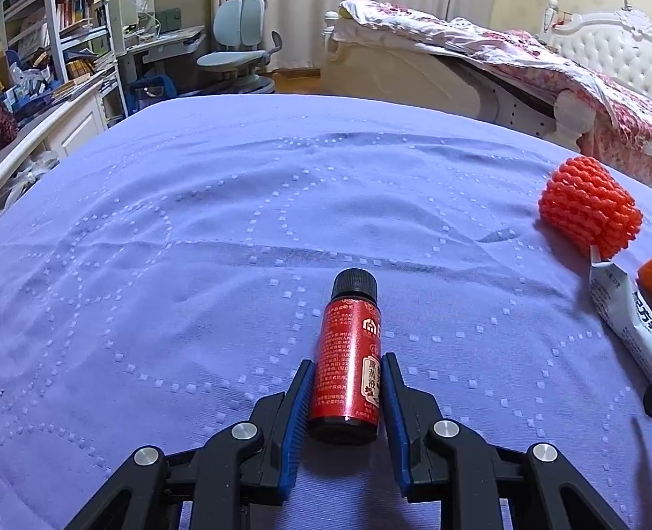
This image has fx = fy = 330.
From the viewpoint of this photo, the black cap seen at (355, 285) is 13.3 centimeters away.
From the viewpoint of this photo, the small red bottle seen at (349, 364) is 10.4 centimeters away.
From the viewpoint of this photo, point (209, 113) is 33.3 centimeters away.
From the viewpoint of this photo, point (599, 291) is 14.3 centimeters away.
